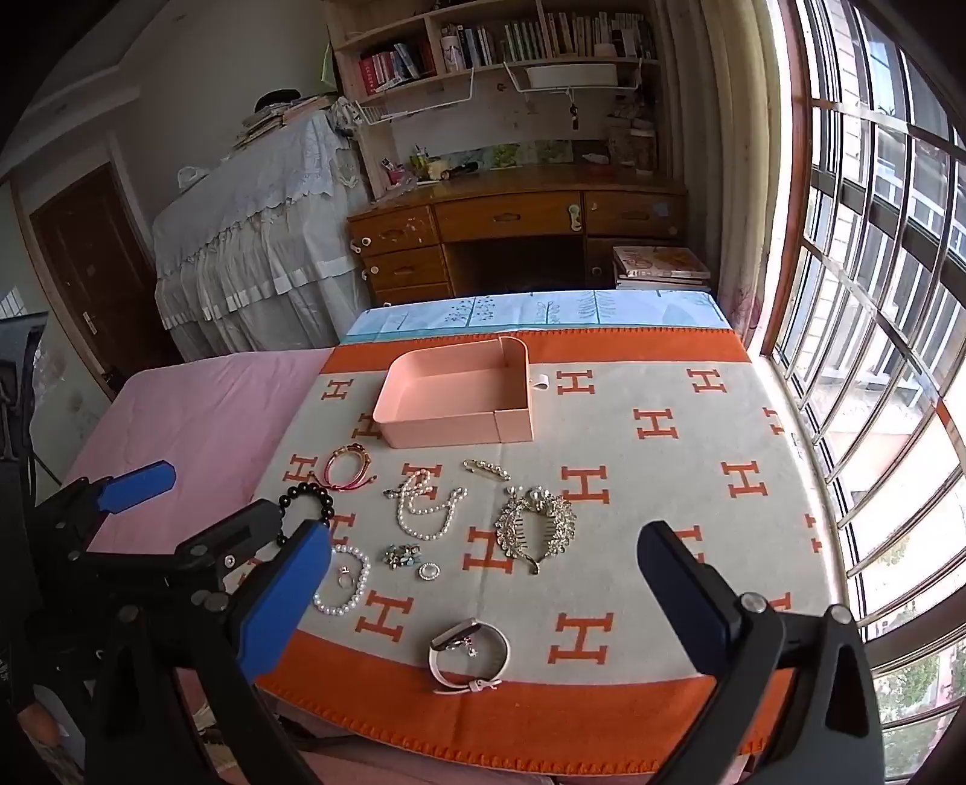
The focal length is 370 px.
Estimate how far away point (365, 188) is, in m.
1.31
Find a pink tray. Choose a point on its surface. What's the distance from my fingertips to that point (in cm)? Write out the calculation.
Where the fingertips would meet: pixel (487, 518), depth ≈ 12.9 cm
Pink tray: pixel (464, 394), depth ≈ 46.8 cm
Ahead = object depth - fingertip depth = 46.8 - 12.9 = 33.9 cm
Right of the fingertips ≈ -2.6 cm
Down from the fingertips ≈ -6.5 cm
Straight-line distance = √(ahead² + right² + down²) = √(33.9² + (-2.6)² + (-6.5)²) = 34.6 cm
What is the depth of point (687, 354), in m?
0.45
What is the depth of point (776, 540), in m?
0.26
